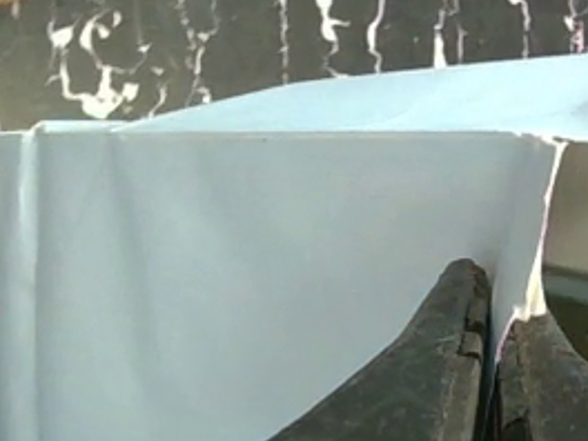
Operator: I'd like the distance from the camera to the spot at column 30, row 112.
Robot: 0.407 m
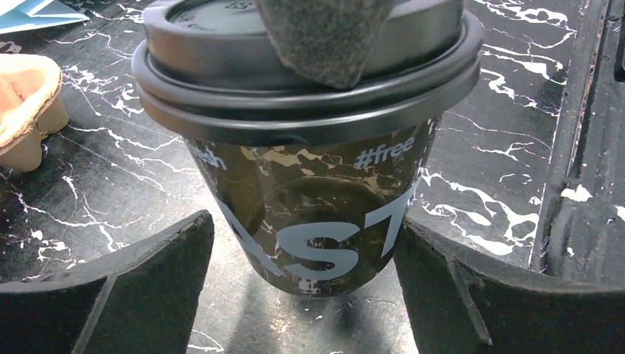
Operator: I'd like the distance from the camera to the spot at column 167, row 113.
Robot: 0.063 m
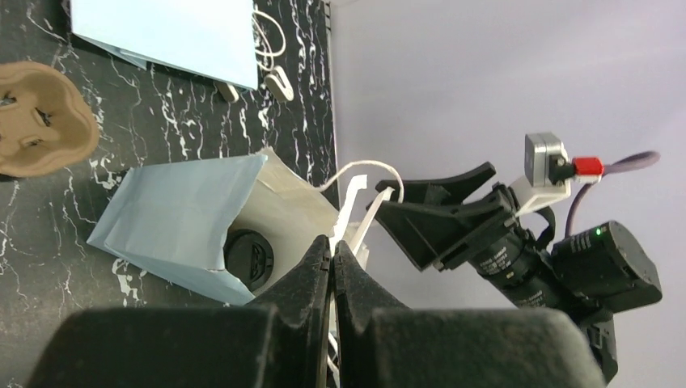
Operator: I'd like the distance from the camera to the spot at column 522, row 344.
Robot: 0.031 m
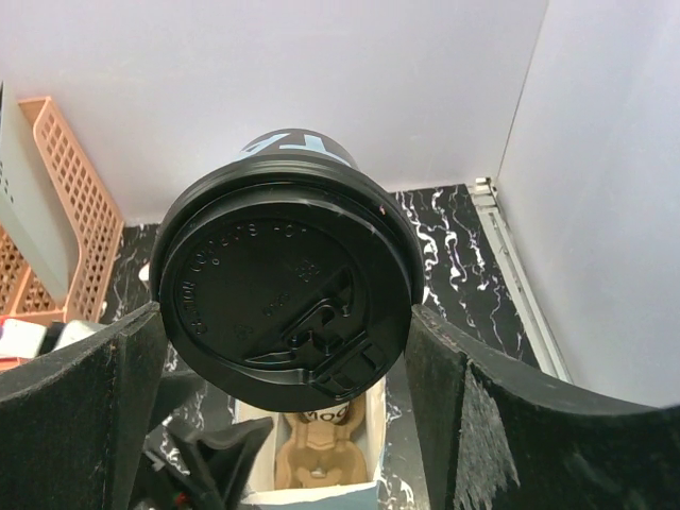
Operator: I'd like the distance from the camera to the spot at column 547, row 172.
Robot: 0.690 m
